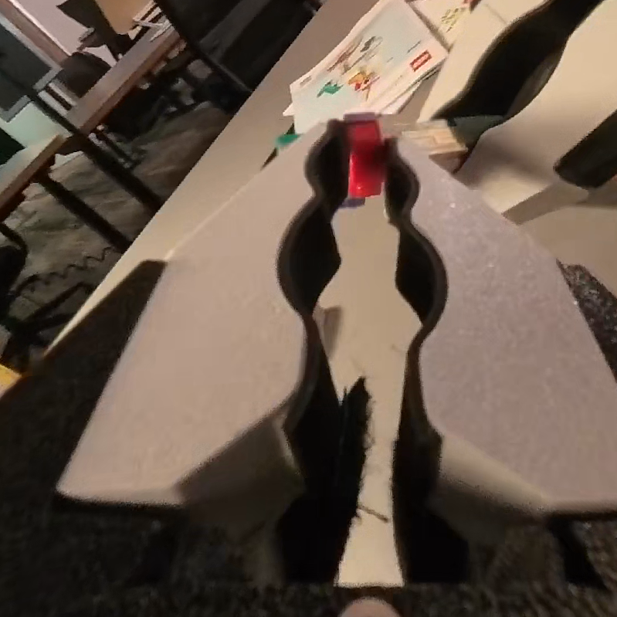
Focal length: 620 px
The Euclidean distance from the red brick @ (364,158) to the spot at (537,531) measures 4 inches.
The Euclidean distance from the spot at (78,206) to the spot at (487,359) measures 105 inches.
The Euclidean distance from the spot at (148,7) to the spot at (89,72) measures 104 inches.
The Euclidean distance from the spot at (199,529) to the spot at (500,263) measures 2 inches.
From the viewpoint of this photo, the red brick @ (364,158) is 5 inches away.
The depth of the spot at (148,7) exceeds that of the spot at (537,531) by 96 inches.
